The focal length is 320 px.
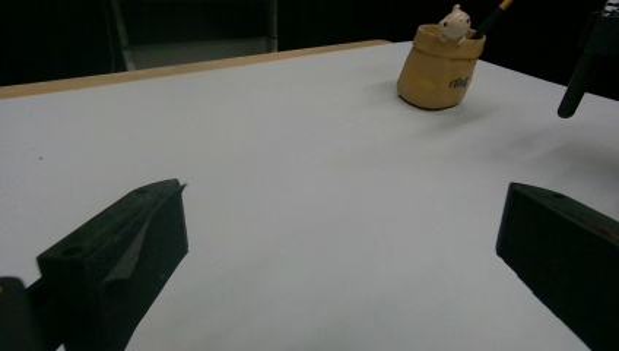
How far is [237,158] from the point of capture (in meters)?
0.264

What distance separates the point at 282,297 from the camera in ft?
0.541

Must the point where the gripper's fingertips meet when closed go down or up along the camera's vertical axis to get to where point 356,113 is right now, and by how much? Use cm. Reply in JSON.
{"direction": "up", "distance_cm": 7.7}

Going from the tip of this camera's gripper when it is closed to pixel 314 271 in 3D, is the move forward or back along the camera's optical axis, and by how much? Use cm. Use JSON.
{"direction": "forward", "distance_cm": 6.6}

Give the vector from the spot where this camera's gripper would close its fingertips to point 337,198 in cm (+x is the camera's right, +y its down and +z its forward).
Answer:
(1.1, 0.9, 11.9)

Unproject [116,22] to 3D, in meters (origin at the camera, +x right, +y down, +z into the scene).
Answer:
(-0.863, -0.682, 1.398)

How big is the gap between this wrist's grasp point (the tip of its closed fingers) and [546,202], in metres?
0.061

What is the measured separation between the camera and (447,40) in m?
0.322

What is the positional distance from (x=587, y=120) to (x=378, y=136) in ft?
0.898

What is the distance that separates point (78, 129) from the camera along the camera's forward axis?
0.282m

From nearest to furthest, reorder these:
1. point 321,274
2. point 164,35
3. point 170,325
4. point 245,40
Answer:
point 170,325, point 321,274, point 164,35, point 245,40

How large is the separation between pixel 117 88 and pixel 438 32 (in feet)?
1.167

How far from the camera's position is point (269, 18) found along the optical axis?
5.834ft

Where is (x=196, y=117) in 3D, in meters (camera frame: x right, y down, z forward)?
(-0.114, -0.058, 0.316)

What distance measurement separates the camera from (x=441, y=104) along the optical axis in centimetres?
36.0

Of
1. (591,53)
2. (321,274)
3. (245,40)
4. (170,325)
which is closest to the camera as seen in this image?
(170,325)

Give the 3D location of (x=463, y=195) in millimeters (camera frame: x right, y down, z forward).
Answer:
(119, 15, 246)

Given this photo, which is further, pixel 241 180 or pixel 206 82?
pixel 206 82

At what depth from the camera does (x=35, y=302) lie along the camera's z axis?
0.050 metres

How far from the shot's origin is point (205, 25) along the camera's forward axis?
1.665 m

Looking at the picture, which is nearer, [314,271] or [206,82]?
[314,271]

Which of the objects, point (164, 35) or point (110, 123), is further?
point (164, 35)

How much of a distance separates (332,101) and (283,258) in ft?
0.765

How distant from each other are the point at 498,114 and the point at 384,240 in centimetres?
27.0

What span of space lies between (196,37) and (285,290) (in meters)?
1.800

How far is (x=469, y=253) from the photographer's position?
19.8cm

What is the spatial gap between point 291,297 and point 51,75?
5.606 feet
